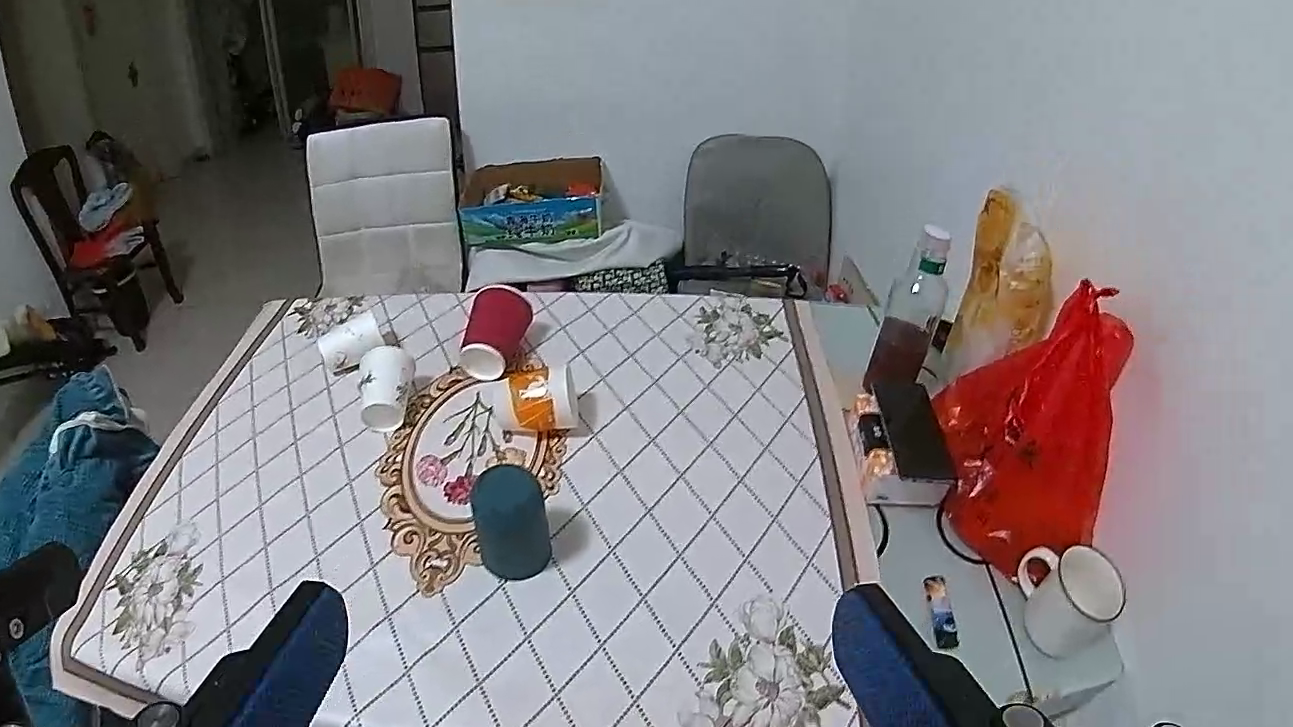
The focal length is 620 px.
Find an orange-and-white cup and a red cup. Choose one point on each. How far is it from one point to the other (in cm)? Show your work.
Orange-and-white cup: pixel (539, 396), depth: about 76.7 cm
Red cup: pixel (500, 315), depth: about 84.1 cm
Gap across the image: about 13.0 cm
Depth gap = 84.1 - 76.7 = 7.4 cm
Straight-line distance = sqrt(gap across the image^2 + depth gap^2) = sqrt(13.0^2 + 7.4^2) = 15.0 cm
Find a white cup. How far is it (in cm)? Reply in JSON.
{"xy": [1072, 608], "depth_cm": 48.1}
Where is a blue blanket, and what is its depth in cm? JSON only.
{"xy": [89, 454], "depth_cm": 99.7}
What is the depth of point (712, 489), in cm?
74.2
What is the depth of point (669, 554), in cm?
67.4
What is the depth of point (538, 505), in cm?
60.0
